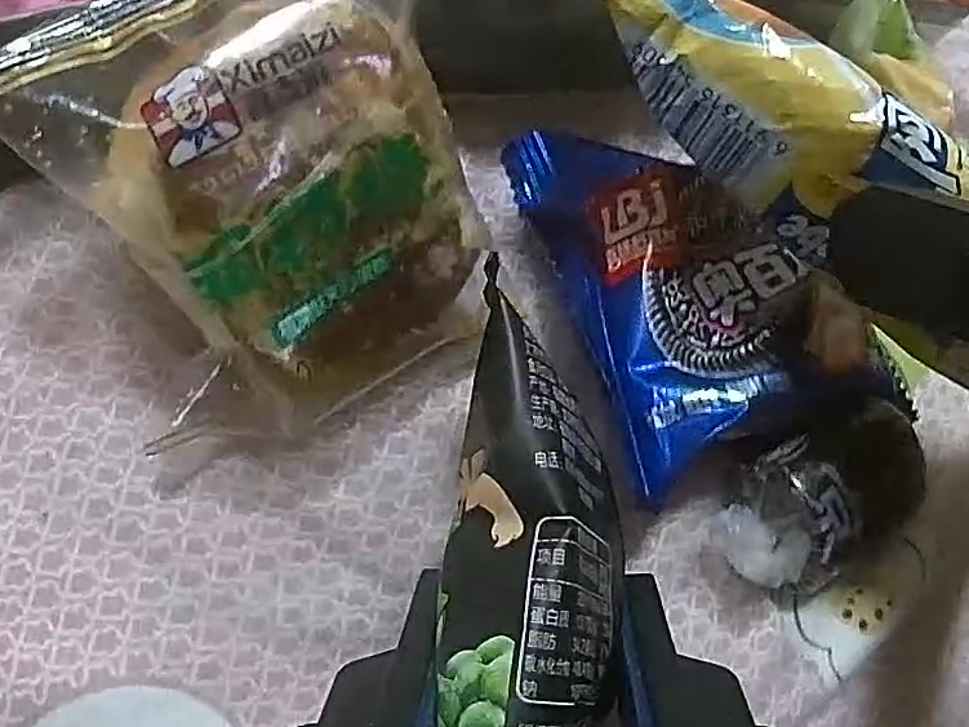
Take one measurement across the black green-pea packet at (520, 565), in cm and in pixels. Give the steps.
Real size ≈ 2.4 cm
Edges: (443, 560), (621, 572)
Size in the image = sqrt((621 - 443)^2 + (572 - 560)^2) = 178 px
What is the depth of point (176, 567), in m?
0.100
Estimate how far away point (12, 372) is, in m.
0.097
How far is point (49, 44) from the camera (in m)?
0.076
